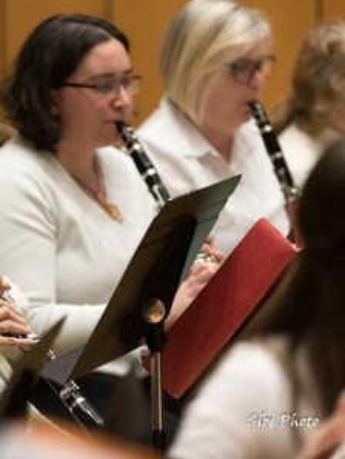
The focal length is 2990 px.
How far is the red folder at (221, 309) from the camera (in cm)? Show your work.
Edge pixels: (284, 236), (163, 388)
Actual span ≈ 36.1 cm
Span in pixels = sqrt((284 - 163)^2 + (388 - 236)^2) = 194 px
Distance from the camera = focal length * actual span / span in pixels = 2990 * 36.1 / 194 = 556.4 cm
